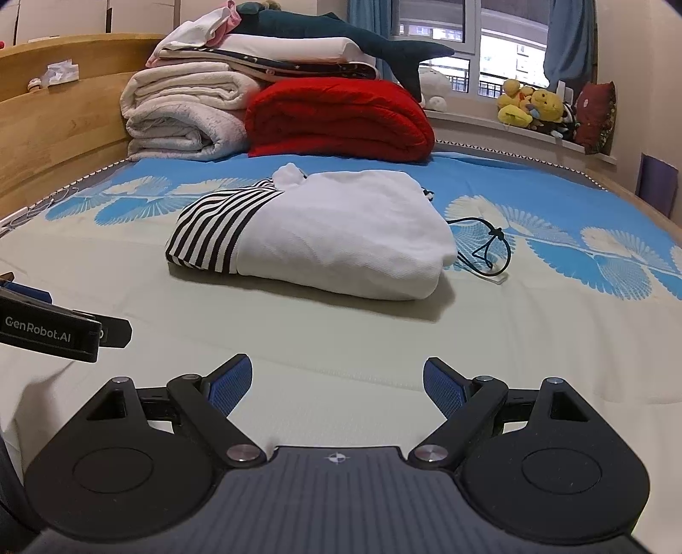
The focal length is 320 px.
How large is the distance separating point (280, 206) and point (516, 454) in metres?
0.318

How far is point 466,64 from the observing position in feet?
5.377

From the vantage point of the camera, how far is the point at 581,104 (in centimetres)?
100.9

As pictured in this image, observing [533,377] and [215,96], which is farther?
[215,96]

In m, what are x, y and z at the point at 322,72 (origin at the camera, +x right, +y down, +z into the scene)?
(-0.053, -0.687, 0.856)

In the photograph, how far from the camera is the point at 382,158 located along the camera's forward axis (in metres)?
0.879

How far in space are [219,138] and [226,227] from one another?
0.729m

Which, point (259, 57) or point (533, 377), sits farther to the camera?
point (259, 57)

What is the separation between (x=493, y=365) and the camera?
0.811 feet

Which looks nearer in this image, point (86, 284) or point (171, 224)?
point (86, 284)

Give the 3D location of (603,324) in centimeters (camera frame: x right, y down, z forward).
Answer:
(31.2, 4.5, 27.7)

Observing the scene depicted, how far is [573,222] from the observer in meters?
0.552

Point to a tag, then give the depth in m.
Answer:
[499,278], 0.360 m

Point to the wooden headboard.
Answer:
(56,124)

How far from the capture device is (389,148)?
0.856 m

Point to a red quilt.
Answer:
(341, 124)

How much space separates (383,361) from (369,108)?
0.766 m

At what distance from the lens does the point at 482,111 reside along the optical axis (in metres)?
1.532

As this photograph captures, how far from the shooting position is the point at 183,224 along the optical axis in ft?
1.134

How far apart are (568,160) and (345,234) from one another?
4.570 ft
